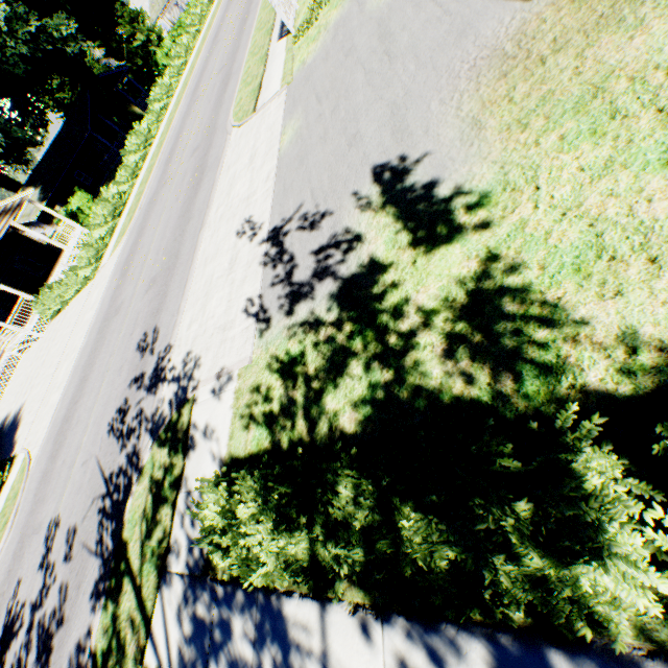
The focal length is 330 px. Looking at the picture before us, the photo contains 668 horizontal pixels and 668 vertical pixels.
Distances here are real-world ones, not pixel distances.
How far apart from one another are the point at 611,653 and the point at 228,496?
3925 mm

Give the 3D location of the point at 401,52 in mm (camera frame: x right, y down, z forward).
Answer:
(1464, -6116, 7262)

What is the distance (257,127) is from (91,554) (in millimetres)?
12806

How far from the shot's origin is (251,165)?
10336 millimetres

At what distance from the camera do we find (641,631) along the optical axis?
2.18 m

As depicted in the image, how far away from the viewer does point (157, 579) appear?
5.46m

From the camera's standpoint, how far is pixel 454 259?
14.2 feet

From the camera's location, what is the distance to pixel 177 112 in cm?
2420

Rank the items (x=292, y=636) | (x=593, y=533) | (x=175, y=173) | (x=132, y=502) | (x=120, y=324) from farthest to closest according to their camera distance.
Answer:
(x=175, y=173) → (x=120, y=324) → (x=132, y=502) → (x=292, y=636) → (x=593, y=533)

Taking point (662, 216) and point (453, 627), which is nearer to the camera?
point (453, 627)

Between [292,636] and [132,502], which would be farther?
[132,502]

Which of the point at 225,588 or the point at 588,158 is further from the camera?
the point at 225,588

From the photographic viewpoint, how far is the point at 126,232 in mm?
18734

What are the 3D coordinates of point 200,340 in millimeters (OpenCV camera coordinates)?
(-3142, 160, 7887)

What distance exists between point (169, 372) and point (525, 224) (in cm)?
805

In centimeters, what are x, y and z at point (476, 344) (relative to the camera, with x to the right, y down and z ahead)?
(158, 12, 371)

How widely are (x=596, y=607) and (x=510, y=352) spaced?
2.06 meters

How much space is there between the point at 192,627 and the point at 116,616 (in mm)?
2323

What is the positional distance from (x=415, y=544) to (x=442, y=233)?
12.3 ft

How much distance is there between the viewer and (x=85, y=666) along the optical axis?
5922 mm

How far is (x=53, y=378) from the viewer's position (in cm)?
1653

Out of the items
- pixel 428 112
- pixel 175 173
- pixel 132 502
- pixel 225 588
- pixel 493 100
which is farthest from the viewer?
pixel 175 173

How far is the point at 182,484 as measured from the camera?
19.8 ft
